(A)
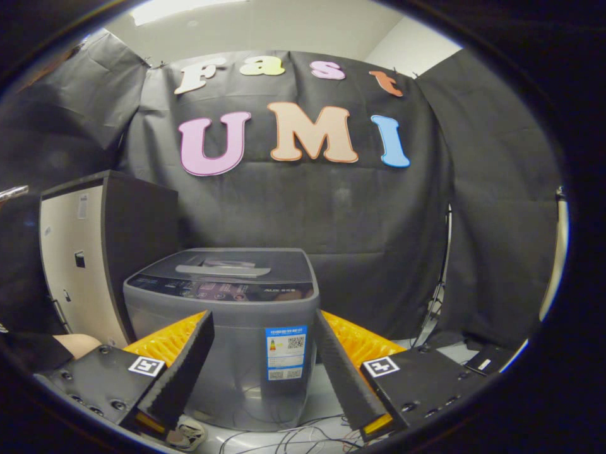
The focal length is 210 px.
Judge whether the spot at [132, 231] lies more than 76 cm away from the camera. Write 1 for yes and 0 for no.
0
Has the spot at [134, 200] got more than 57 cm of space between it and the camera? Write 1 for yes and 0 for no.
0
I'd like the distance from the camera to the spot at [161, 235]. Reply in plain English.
Depth: 45.5 cm.
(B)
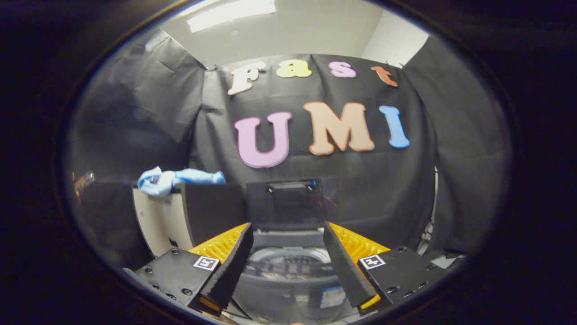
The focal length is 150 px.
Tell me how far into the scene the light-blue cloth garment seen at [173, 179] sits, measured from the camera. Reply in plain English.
Estimated at 25.9 cm.
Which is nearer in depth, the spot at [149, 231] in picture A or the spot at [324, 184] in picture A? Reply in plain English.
That's the spot at [149, 231] in picture A.
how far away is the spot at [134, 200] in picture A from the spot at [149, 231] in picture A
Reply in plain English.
It's about 10.4 cm.
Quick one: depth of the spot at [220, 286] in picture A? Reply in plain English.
About 31.0 cm from the camera.
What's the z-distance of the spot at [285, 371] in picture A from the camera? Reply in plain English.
Its depth is about 27.0 cm.
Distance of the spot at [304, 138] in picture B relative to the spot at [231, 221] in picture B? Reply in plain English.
About 51.2 cm.
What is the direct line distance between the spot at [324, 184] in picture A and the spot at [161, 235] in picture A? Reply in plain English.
approx 56.6 cm
